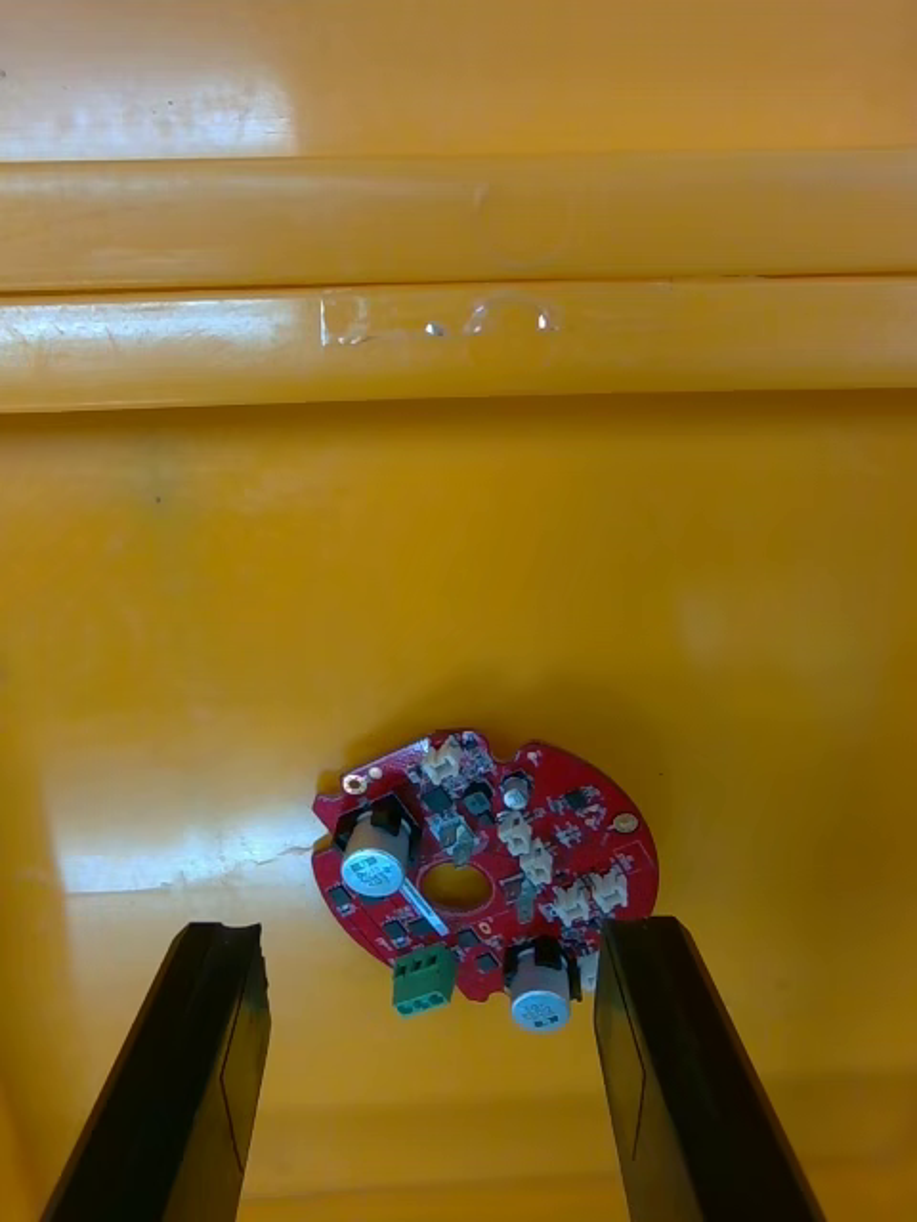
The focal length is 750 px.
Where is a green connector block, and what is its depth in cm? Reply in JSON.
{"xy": [430, 978], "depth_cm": 20.5}
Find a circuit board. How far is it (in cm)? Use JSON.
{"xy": [543, 837], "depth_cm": 19.2}
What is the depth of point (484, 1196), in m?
0.26
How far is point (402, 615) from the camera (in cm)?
18.4
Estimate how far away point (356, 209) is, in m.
0.10
